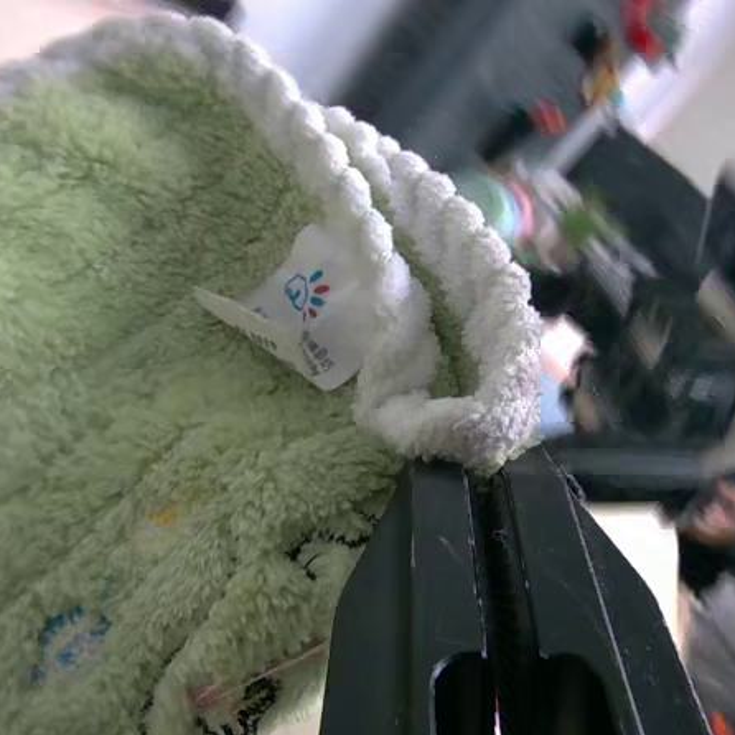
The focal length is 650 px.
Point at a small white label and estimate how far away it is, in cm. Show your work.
Position in the image: (307, 313)
Edges: (263, 349), (337, 243)
Size in the image = sqrt((337 - 263)**2 + (349 - 243)**2) = 129 px
True size ~ 2.3 cm
Distance = focal length * true size / size in the image = 650 * 2.3 / 129 = 11.6 cm
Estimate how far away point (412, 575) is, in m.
0.065
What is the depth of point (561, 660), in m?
0.060
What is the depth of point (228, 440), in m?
0.113
